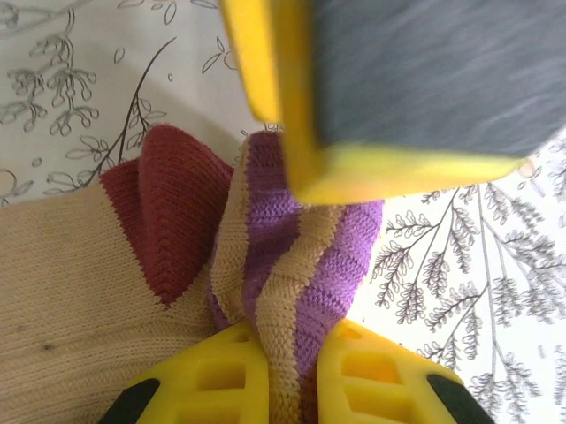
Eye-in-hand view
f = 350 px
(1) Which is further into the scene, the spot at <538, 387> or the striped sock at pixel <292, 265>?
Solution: The spot at <538, 387>.
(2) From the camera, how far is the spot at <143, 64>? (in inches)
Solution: About 5.0 in.
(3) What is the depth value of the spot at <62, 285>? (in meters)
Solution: About 0.095 m.
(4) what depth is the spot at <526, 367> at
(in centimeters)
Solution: About 12.9 cm.
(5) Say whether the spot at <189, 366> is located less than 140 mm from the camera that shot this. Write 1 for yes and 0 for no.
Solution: 1
